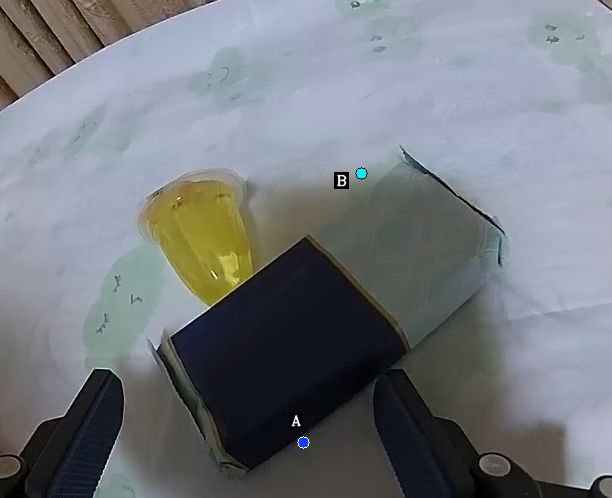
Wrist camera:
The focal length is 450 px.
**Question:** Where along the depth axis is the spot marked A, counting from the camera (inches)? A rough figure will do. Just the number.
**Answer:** 5

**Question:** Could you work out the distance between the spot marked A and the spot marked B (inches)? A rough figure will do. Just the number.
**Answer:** 4

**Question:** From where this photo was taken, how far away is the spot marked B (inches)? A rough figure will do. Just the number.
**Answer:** 7

